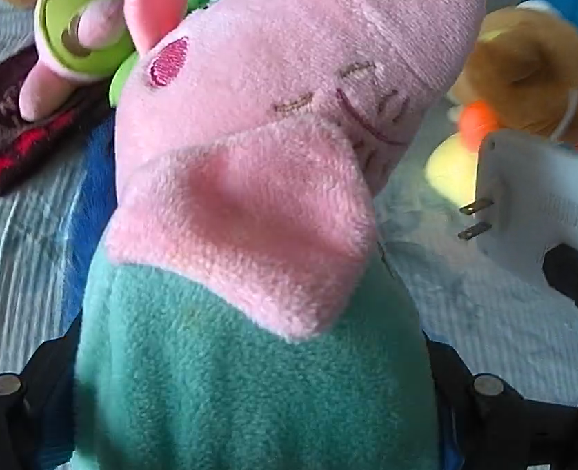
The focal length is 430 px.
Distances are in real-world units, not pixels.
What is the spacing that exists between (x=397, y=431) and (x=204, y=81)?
84mm

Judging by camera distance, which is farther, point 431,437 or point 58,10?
point 58,10

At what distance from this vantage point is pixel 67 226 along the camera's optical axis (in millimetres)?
312

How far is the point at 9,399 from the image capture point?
0.07 metres

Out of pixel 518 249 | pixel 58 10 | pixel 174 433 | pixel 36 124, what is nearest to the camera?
pixel 174 433

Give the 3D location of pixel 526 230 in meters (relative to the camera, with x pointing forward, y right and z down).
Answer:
(0.162, 0.102, 0.001)

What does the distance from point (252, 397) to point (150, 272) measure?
0.03 meters

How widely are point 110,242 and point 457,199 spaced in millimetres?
331

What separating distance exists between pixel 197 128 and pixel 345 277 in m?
0.05

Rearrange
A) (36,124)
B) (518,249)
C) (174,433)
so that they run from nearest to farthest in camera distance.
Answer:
(174,433)
(518,249)
(36,124)

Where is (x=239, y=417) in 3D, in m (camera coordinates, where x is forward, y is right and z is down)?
(0.068, -0.008, 0.032)

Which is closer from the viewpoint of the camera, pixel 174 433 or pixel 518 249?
pixel 174 433

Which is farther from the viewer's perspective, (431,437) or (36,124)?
(36,124)

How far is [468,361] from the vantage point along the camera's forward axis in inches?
11.91

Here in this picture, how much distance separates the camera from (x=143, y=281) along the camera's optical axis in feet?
0.24

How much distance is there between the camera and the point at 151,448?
0.07 meters

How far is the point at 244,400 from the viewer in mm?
69

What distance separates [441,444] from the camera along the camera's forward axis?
0.247 ft

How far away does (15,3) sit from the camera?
0.42 meters

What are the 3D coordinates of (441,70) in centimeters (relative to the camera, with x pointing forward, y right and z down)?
(9.0, 3.7, -3.7)

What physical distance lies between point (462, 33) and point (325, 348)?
0.251ft

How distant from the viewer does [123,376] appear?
7.0 centimetres

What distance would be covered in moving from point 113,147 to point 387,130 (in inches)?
10.79
